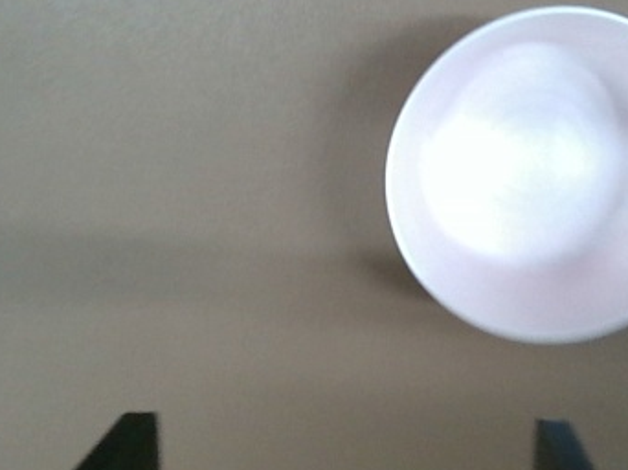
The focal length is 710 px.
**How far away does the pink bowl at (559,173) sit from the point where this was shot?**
Roughly 29 centimetres.

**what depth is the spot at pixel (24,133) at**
Looks like 31 centimetres.

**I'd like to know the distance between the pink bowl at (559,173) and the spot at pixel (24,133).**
About 22 centimetres apart.

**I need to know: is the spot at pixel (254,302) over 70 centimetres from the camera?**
No

